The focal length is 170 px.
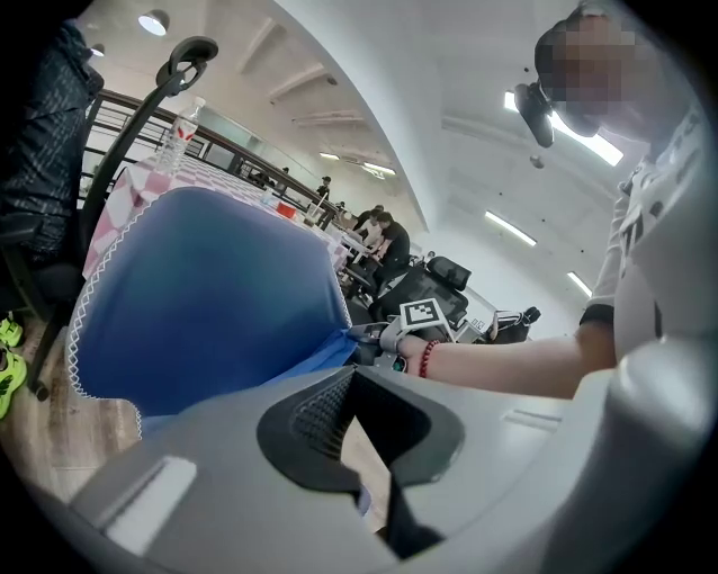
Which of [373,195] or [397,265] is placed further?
[373,195]

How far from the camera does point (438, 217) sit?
4178 millimetres

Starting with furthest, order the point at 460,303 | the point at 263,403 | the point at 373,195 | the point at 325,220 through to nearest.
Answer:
the point at 373,195
the point at 325,220
the point at 460,303
the point at 263,403

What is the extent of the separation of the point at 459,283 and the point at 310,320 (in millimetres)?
1105

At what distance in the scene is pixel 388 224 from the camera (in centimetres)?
261.2

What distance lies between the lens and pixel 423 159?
241.5cm

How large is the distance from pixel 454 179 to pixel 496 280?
2.764 meters

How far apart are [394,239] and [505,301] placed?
3.682 metres

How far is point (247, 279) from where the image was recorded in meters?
0.208

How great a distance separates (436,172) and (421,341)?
3819 mm

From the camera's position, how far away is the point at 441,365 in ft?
0.703

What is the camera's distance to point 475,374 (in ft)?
0.625

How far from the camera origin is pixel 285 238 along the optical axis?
239 mm

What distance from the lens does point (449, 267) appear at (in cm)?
118.4

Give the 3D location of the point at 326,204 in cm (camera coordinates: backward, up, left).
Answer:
(-193.5, 101.3, 38.8)

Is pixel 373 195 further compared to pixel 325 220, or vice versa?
pixel 373 195

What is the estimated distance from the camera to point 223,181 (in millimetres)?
583

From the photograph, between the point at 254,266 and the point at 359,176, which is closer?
the point at 254,266

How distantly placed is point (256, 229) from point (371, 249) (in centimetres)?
271.0

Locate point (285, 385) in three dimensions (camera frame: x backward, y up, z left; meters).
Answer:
(-0.078, -0.052, 0.038)

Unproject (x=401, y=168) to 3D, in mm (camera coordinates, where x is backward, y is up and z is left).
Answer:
(-2295, 1845, -667)

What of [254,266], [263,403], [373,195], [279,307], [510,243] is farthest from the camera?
[373,195]

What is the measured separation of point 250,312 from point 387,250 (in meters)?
2.495
